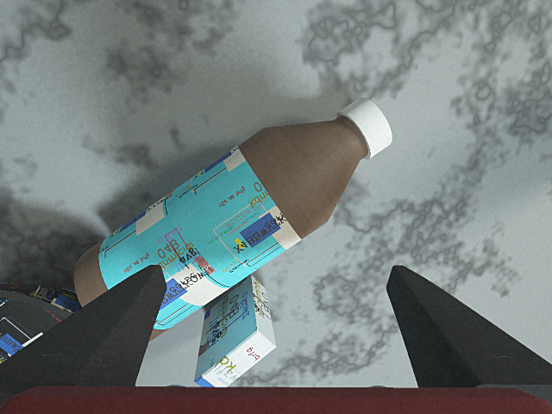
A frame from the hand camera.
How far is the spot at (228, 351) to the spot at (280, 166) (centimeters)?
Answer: 10.1
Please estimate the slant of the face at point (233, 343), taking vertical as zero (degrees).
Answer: 1
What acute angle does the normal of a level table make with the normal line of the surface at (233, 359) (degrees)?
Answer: 1
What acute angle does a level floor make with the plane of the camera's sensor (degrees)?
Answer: 18
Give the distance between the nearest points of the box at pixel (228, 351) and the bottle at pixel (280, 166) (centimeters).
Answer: 1.9
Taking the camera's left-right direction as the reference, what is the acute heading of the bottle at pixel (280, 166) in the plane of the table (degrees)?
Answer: 34
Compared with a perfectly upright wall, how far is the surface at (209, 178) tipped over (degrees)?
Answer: 28
